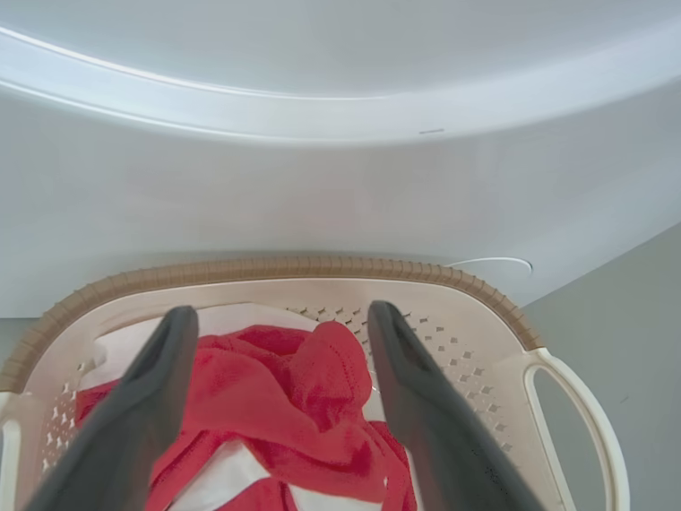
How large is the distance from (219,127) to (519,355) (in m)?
0.207

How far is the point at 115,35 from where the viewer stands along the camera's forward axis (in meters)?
0.131

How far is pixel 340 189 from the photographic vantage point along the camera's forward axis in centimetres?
20.5

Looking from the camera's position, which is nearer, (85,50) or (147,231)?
(85,50)

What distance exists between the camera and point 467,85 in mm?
177

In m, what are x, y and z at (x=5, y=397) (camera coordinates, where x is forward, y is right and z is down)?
(0.191, -0.156, 0.067)

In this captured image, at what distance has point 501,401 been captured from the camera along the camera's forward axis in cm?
27.5

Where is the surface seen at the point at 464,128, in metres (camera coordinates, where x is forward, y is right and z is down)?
(0.185, 0.050, -0.052)

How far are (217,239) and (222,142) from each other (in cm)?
7.3

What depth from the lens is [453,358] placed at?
11.59 inches

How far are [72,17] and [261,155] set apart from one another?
8.0 centimetres

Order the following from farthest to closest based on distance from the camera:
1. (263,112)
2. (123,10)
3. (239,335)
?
(239,335) > (263,112) > (123,10)

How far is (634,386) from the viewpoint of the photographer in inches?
19.36

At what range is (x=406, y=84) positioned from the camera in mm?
173

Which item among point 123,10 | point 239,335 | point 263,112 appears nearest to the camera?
point 123,10

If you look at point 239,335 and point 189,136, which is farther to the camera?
point 239,335

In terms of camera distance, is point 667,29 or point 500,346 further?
point 500,346

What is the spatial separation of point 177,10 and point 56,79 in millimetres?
50

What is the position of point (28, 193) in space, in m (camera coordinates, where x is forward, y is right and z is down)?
(0.169, -0.130, -0.026)

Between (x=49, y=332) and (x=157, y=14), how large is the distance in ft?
0.541

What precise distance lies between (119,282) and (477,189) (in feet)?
0.627

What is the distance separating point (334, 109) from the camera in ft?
0.574

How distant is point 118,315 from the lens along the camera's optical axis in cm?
23.0
